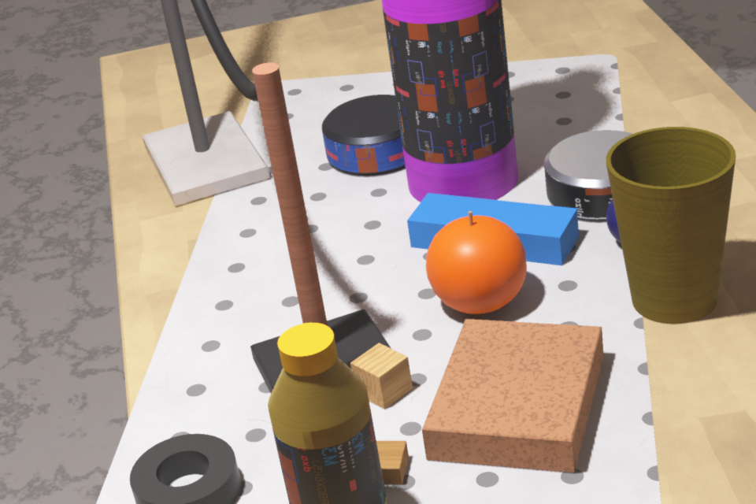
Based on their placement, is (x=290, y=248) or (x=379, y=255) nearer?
(x=290, y=248)

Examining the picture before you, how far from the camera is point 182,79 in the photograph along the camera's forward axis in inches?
46.05

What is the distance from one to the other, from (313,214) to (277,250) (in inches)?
2.12

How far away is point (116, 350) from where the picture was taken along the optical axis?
2.080 metres

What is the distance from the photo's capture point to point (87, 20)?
3213 millimetres

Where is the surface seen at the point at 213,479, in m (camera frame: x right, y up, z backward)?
(-0.097, -0.134, -0.836)

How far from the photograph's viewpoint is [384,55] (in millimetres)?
1359

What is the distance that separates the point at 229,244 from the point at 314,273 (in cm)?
20.5

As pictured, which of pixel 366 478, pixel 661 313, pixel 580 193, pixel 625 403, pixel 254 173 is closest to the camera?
pixel 366 478

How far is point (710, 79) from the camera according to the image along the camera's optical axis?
1224 mm

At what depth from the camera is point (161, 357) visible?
0.983 m

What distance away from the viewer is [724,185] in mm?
880

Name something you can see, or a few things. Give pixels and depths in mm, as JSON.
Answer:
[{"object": "cup", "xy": [672, 218], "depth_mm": 881}]

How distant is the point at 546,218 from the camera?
1.023 metres

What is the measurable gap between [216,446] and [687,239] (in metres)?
0.319

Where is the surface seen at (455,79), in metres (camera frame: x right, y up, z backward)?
(0.057, 0.126, -1.039)

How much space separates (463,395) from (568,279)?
6.75 inches

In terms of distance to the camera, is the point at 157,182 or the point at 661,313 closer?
the point at 661,313
